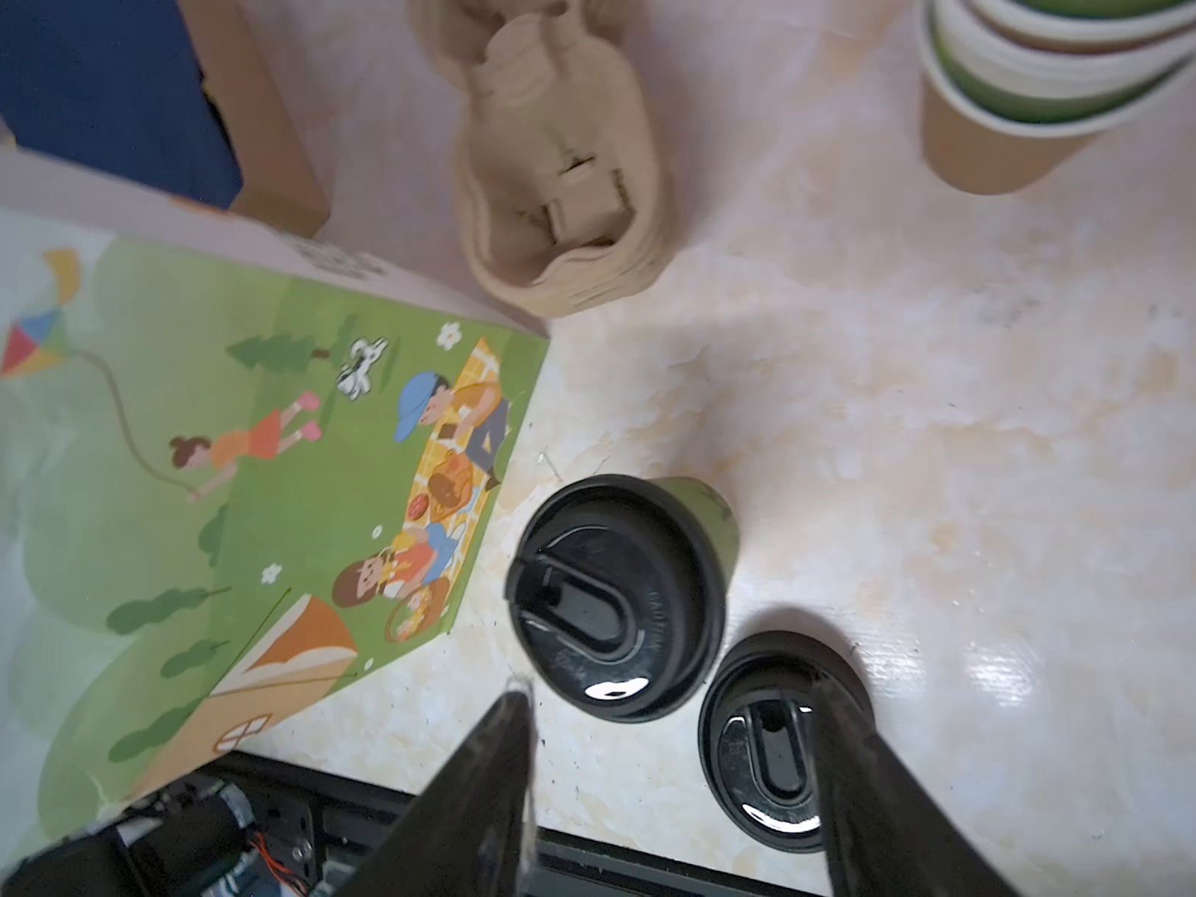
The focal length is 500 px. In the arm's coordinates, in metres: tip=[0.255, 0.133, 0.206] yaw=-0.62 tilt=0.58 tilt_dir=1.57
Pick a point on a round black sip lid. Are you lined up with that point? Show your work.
Round black sip lid: pixel (616, 584)
Going straight down, the gripper lands at: (789, 519)
Gap right in the picture ≈ -0.046 m
Gap up in the picture ≈ -0.003 m
Picture right, in the arm's axes = (cos(yaw), sin(yaw)) = (cos(-0.62), sin(-0.62)) = (0.814, -0.581)
Picture up, in the arm's axes = (-sin(yaw), cos(yaw)) = (0.581, 0.814)
Move = gap right × picture right + gap up × picture up = -0.046 × (0.814, -0.581) + (-0.003) × (0.581, 0.814) = (-0.039, 0.024) m
New position = tip + move = (0.255, 0.133) + (-0.039, 0.024) = (0.216, 0.157) m
Distance to move = √((-0.039)² + 0.024²) = 0.046 m
Lined up (within 0.02 m)? 0.046 ≥ 0.02, so no
